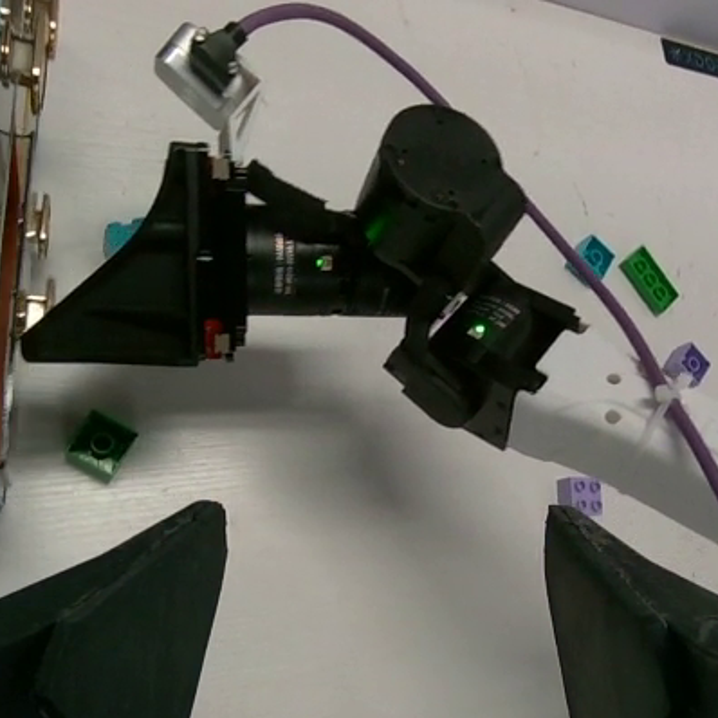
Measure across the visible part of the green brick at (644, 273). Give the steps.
Physical span ≈ 6.4 cm
Opposite edges: (630, 254), (668, 307)
Apparent span = √((668 − 630)² + (307 − 254)²) = 65 px
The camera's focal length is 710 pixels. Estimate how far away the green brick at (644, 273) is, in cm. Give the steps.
Distance from the camera = focal length × physical span / apparent span = 710 × 6.4 / 65 = 69.9 cm
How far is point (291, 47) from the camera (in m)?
0.58
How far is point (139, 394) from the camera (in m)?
0.47
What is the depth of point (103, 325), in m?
0.34
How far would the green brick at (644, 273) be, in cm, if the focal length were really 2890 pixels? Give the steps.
Distance from the camera = focal length × physical span / apparent span = 2890 × 6.4 / 65 = 284.6 cm
